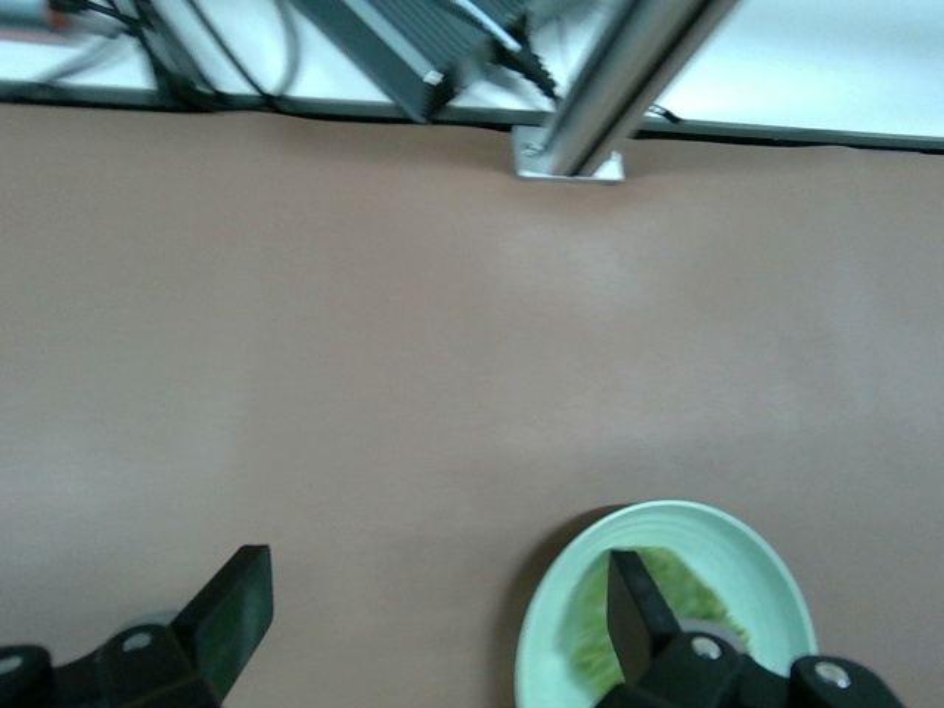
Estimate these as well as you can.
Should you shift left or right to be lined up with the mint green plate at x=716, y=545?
I'd say right.
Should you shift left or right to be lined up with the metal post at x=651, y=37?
I'd say right.
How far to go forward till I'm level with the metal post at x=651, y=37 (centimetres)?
About 15.2cm.
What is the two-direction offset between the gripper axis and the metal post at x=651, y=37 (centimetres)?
Move 10.1cm to the right and 21.8cm up.
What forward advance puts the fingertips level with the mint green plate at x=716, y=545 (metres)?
The mint green plate at x=716, y=545 is 0.199m ahead.
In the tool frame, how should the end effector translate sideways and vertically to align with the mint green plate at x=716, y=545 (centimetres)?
Shift 16.5cm to the right and 7.5cm down.
